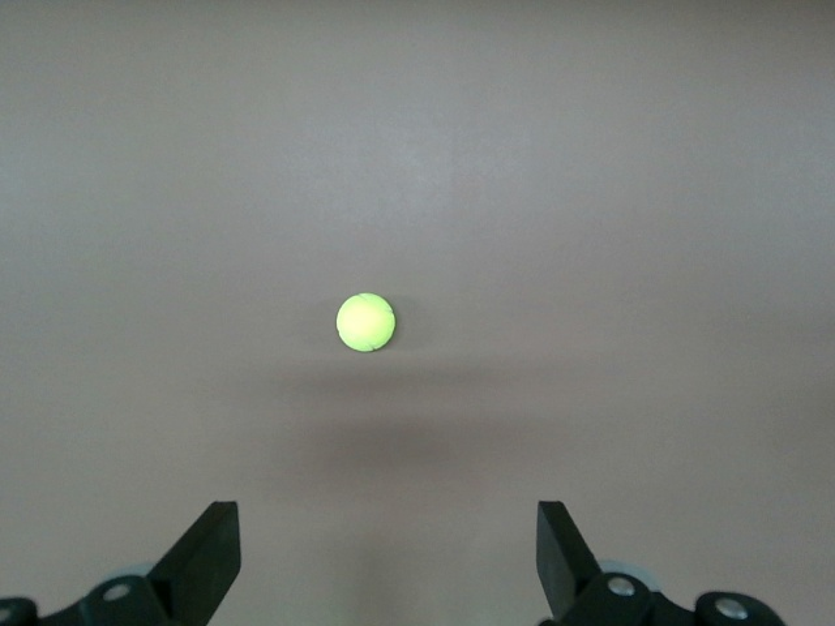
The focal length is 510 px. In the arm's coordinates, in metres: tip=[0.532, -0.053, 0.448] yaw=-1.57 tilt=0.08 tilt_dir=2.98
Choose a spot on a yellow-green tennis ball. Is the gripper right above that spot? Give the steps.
Yellow-green tennis ball: at (367, 316)
Spot straight below the gripper: (417, 308)
Offset right in the image ≈ -0.056 m
Offset up in the image ≈ 0.000 m
Image right, in the arm's axes = (cos(yaw), sin(yaw)) = (cos(-1.57), sin(-1.57)) = (0.001, -1.000)
Image up, in the arm's axes = (-sin(yaw), cos(yaw)) = (1.000, 0.001)
Move = offset right * image right + offset up * image up = -0.056 * (0.001, -1.000) + 0.000 * (1.000, 0.001) = (0.000, 0.056) m
New position = tip + move = (0.532, -0.053) + (0.000, 0.056) = (0.532, 0.003) m
Length of the move = sqrt(0.000^2 + 0.056^2) = 0.056 m
Lined up (within 0.02 m)? 0.056 >= 0.02, so no
